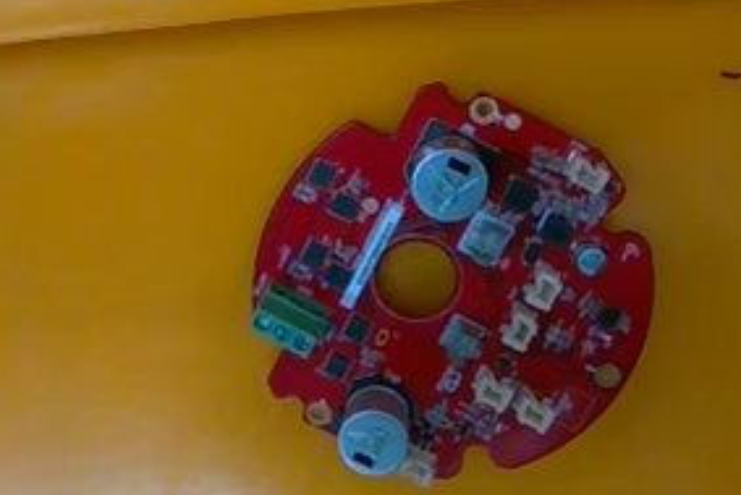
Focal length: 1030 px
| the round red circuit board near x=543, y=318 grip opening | 9.1cm. |
